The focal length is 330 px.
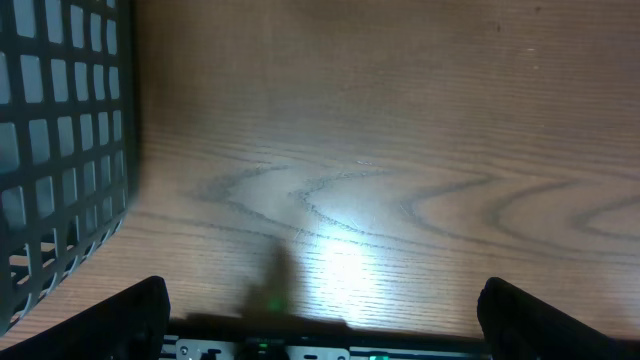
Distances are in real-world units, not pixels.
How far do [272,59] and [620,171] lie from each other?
1.247 ft

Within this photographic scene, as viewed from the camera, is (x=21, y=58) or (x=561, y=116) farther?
(x=561, y=116)

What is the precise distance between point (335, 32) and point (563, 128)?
0.823 feet

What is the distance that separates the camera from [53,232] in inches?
8.42

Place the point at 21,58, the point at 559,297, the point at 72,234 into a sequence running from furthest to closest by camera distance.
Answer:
the point at 559,297 > the point at 72,234 > the point at 21,58

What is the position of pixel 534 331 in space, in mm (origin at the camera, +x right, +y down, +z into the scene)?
(47, 33, 71)

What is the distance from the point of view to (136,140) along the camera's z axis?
1.089 feet

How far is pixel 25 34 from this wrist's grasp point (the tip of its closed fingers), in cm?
21.3

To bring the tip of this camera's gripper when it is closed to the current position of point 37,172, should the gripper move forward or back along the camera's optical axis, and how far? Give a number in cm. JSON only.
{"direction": "forward", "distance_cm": 9.9}

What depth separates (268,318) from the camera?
38.8 centimetres

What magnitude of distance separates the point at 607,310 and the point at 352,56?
42.0cm

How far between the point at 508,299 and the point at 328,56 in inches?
10.98

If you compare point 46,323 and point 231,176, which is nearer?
point 231,176

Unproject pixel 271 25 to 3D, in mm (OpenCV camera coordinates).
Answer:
(-48, -147, 305)

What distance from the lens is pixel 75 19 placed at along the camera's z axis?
0.217m

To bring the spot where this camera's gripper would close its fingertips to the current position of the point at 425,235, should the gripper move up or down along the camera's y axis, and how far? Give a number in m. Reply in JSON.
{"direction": "down", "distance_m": 0.027}

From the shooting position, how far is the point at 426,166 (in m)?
0.340

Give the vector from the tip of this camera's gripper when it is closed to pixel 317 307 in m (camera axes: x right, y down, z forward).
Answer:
(-0.004, 0.116, 0.289)

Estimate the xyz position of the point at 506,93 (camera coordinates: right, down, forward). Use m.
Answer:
(0.184, -0.087, 0.320)

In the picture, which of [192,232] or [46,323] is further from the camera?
[46,323]

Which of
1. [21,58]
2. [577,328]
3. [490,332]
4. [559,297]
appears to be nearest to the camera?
[577,328]

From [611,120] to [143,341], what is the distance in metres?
0.431

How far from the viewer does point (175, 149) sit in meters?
0.336

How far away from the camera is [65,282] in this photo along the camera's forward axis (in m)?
0.377

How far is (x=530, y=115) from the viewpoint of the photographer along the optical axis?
32.6 cm

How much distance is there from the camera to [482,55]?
1.021ft

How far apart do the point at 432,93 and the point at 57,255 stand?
1.106 feet
